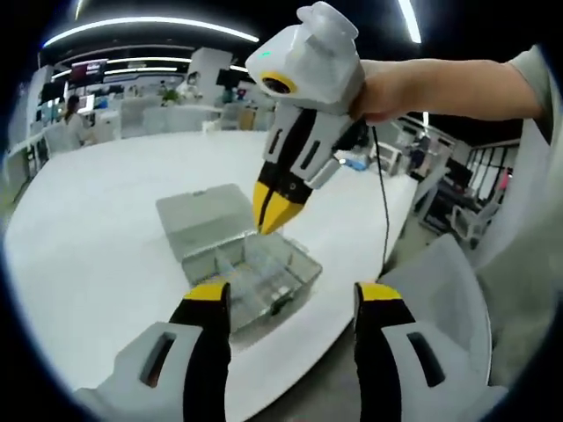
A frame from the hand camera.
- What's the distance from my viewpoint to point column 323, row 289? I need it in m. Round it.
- ~0.28 meters
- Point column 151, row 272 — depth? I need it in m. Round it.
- ~0.21 meters
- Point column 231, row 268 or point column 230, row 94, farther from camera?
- point column 230, row 94
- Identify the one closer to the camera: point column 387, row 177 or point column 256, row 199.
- point column 256, row 199
